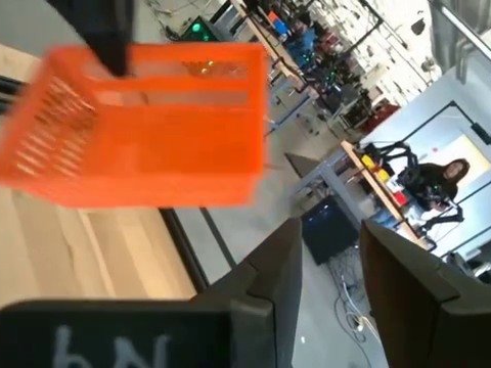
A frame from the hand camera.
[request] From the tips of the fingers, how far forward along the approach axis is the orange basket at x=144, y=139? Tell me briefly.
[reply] Looks like 17.1 cm.
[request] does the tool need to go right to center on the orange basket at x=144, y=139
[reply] no
